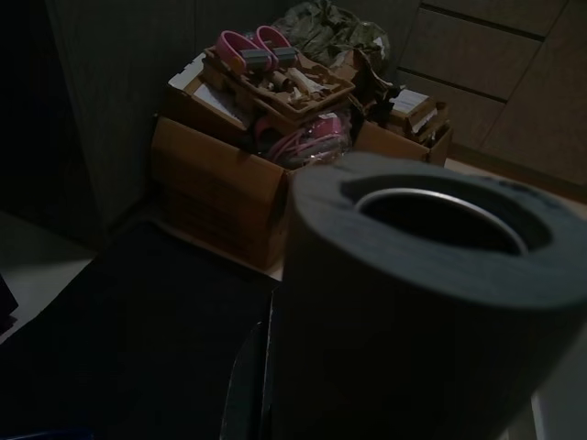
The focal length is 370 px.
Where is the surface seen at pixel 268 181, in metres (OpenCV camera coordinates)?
(-0.054, -0.073, 0.795)

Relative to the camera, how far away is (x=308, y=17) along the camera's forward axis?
119.8 cm

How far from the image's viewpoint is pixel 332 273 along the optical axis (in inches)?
2.45

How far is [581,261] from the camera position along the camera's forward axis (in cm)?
6.3

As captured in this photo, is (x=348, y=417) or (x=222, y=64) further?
(x=222, y=64)

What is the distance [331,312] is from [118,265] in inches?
37.39

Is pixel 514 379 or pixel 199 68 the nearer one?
pixel 514 379

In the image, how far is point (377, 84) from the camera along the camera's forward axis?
114.5cm

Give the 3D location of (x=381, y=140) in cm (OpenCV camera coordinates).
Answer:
(25.5, -21.6, 107.5)

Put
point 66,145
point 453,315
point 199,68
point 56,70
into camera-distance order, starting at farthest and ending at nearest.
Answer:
point 199,68, point 66,145, point 56,70, point 453,315

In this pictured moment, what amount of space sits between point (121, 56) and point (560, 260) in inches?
32.88

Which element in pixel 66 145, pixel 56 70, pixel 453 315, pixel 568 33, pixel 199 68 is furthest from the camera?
pixel 568 33

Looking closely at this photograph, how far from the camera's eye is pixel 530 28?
1.21m

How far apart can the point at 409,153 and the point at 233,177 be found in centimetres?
52.1

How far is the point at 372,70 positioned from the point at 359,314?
1198 millimetres

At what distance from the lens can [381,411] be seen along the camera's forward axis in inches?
2.62

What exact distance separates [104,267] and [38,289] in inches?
5.34

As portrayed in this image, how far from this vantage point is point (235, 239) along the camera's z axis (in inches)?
36.82

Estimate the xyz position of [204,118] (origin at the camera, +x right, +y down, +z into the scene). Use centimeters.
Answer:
(-20.3, -22.1, 85.1)

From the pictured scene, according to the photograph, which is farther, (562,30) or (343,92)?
(562,30)

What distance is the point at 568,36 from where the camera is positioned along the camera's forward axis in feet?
3.89

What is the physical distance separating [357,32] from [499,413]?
1392 mm

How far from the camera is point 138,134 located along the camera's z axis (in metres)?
0.86
